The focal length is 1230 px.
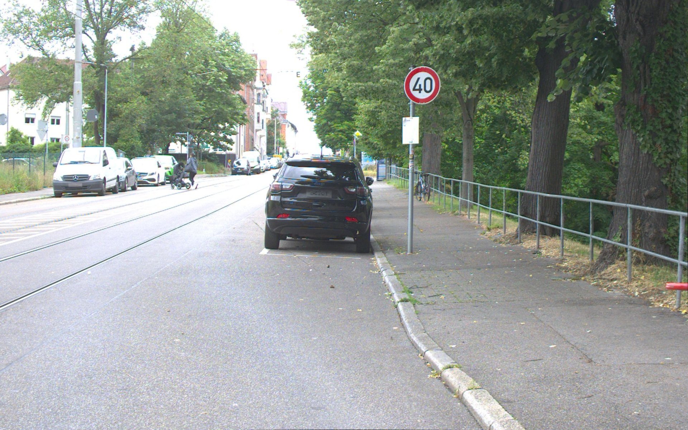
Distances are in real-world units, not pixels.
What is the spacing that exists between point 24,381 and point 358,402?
233 cm

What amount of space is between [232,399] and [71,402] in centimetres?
101

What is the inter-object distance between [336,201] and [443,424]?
1303 centimetres

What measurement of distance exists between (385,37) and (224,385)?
2658cm

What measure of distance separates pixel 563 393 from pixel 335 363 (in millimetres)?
2194

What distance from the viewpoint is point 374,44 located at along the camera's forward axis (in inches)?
1340

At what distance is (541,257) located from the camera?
717 inches

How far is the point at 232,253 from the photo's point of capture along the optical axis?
63.8ft

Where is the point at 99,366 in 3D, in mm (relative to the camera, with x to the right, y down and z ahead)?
(-1788, 1138, 9054)

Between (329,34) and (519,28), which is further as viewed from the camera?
(329,34)

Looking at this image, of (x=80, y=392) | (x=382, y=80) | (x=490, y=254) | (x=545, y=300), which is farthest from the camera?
(x=382, y=80)

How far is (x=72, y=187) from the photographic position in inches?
1796

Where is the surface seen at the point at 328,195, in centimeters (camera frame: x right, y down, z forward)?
(-21, -25, 2013)

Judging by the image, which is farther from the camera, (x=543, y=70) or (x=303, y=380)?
(x=543, y=70)

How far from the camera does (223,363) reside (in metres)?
9.21

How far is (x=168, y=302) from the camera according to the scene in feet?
42.6

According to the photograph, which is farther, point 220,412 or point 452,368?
point 452,368

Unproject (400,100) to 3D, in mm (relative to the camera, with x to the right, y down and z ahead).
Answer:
(1735, -3254, 36567)

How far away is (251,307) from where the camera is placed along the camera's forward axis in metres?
12.7

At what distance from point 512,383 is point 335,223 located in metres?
12.0

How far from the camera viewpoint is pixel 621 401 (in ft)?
24.0

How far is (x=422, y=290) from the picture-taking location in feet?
46.6

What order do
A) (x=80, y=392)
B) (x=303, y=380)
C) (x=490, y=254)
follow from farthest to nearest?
1. (x=490, y=254)
2. (x=303, y=380)
3. (x=80, y=392)
